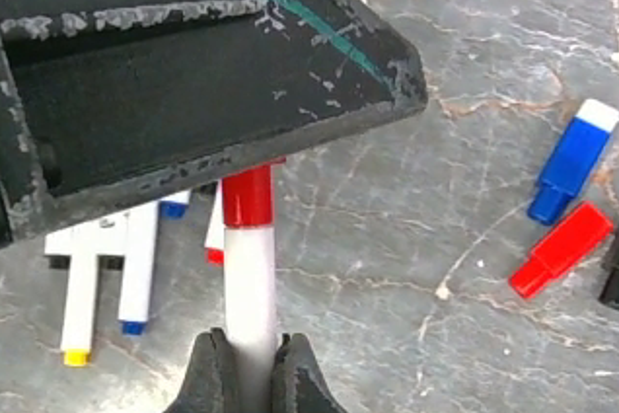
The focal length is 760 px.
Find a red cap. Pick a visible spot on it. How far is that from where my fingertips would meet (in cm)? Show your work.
Where the fingertips would meet: pixel (261, 359), depth ≈ 14.9 cm
Red cap: pixel (579, 232), depth ≈ 22.9 cm
Forward = object depth − fingertip depth = 22.9 − 14.9 = 8.0 cm
Right of the fingertips ≈ 9.5 cm
Down from the fingertips ≈ -2.9 cm
Distance = √(forward² + right² + down²) = √(8.0² + 9.5² + (-2.9)²) = 12.8 cm
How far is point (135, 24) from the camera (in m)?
0.103
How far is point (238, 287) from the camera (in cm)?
13.9
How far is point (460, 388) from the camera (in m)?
0.244
